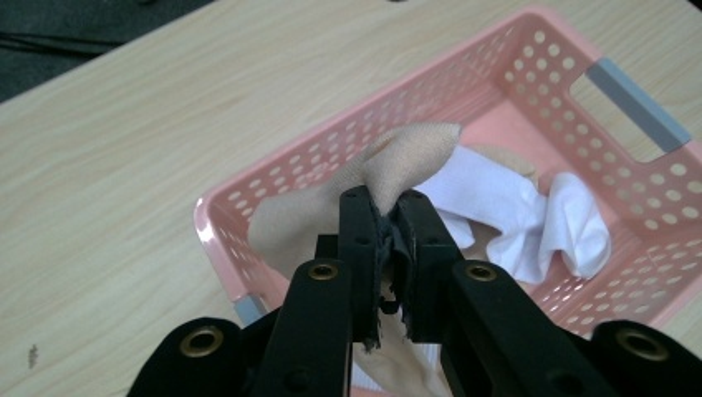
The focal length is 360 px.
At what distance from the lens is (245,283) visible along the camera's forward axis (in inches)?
8.00

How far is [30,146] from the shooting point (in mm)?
311

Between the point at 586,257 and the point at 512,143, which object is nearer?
the point at 586,257

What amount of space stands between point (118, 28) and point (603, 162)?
1.379m

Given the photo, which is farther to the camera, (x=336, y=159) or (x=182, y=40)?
(x=182, y=40)

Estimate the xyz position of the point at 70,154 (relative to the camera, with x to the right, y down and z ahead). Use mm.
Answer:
(-244, -38, 310)

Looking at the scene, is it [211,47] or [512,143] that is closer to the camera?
[512,143]

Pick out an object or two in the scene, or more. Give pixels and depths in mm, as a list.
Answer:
- white cloth (505,202): 255 mm

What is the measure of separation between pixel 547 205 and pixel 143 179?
0.332 metres

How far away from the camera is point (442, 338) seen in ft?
0.259

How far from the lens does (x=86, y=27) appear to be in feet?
3.743

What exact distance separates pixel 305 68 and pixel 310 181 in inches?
5.06

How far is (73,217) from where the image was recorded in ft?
0.961

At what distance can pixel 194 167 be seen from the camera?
309mm

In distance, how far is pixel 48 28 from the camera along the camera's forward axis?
3.719ft

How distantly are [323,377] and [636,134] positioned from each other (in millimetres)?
404

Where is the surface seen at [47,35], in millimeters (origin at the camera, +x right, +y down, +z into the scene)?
(-959, -515, 1126)

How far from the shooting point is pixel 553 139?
31.6cm
